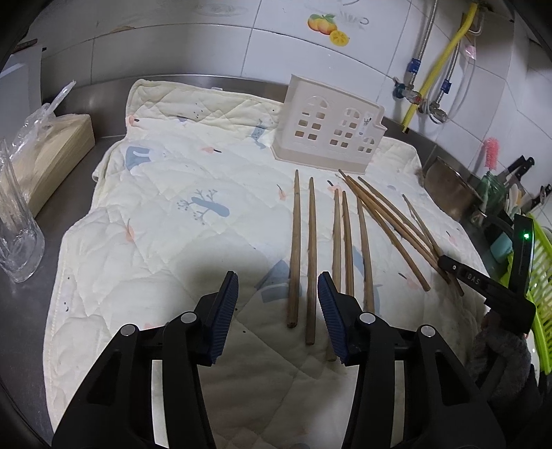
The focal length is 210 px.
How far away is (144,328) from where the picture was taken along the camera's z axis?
0.384ft

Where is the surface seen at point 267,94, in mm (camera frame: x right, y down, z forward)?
(-20, -244, 353)

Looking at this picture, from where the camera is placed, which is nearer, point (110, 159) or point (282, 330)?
point (282, 330)

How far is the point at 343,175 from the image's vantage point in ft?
1.122

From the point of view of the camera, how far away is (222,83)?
0.316m

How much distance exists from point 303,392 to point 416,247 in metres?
0.254

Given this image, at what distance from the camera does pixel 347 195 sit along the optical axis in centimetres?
31.5

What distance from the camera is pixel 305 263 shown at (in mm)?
204

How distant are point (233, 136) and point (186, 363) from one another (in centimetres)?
37.1

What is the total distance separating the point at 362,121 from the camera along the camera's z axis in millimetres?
306

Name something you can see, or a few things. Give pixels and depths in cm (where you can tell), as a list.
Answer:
- green rack (542, 276)
- quilted cream mat (165, 193): 22.1 cm
- beige house-shaped utensil holder (328, 127): 30.8 cm
- bagged tan block (51, 152)
- glass (17, 238)

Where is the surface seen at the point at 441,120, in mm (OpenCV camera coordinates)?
(444, -281, 399)

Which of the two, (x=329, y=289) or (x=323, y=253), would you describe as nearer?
(x=329, y=289)

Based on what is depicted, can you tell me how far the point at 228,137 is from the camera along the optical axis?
13.88 inches

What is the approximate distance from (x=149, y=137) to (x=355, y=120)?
34.2cm

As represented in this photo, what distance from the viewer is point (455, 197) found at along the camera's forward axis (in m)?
0.364

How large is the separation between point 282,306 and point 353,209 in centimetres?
18.8

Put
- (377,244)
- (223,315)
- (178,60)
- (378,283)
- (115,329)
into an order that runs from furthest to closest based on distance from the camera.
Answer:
(178,60), (377,244), (378,283), (115,329), (223,315)
